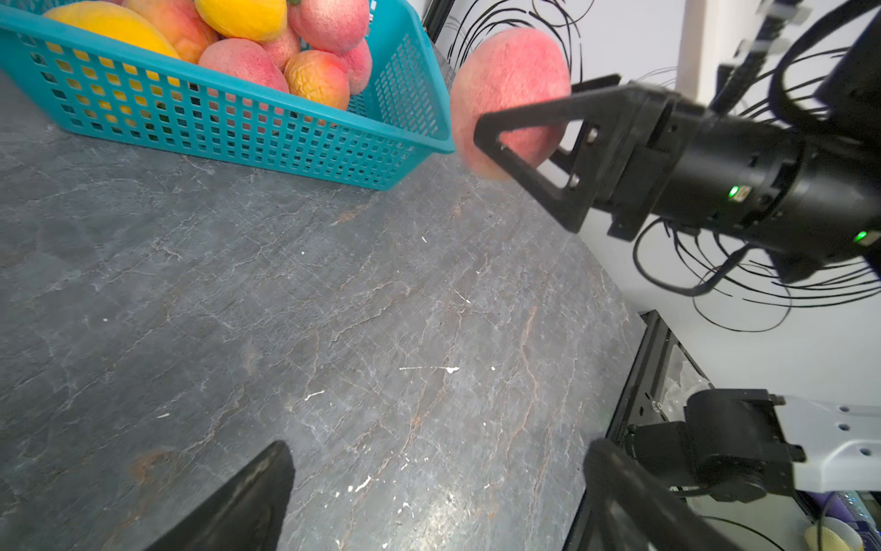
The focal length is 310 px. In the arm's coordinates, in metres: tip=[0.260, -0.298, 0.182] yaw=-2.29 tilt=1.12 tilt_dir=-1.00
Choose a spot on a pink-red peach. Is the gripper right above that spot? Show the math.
Pink-red peach: at (515, 71)
Going straight down, the gripper lands at: (316, 476)
Offset right in the image ≈ 0.026 m
Offset up in the image ≈ 0.173 m
Image right, in the arm's axes = (cos(yaw), sin(yaw)) = (cos(-2.29), sin(-2.29)) = (-0.659, -0.752)
Image up, in the arm's axes = (-sin(yaw), cos(yaw)) = (0.752, -0.659)
Move = offset right * image right + offset up * image up = 0.026 * (-0.659, -0.752) + 0.173 * (0.752, -0.659) = (0.113, -0.134) m
New position = tip + move = (0.260, -0.298) + (0.113, -0.134) = (0.373, -0.432) m
Distance to move = sqrt(0.113^2 + (-0.134)^2) = 0.175 m
Lined up (within 0.02 m)? 0.175 >= 0.02, so no
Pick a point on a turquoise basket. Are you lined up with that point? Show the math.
Turquoise basket: at (117, 92)
Going straight down, the gripper lands at: (316, 476)
Offset right in the image ≈ -0.190 m
Offset up in the image ≈ 0.207 m
Image right, in the arm's axes = (cos(yaw), sin(yaw)) = (cos(-2.29), sin(-2.29)) = (-0.659, -0.752)
Image up, in the arm's axes = (-sin(yaw), cos(yaw)) = (0.752, -0.659)
Move = offset right * image right + offset up * image up = -0.190 * (-0.659, -0.752) + 0.207 * (0.752, -0.659) = (0.281, 0.006) m
New position = tip + move = (0.260, -0.298) + (0.281, 0.006) = (0.541, -0.292) m
Distance to move = sqrt(0.281^2 + 0.006^2) = 0.281 m
Lined up (within 0.02 m)? 0.281 >= 0.02, so no
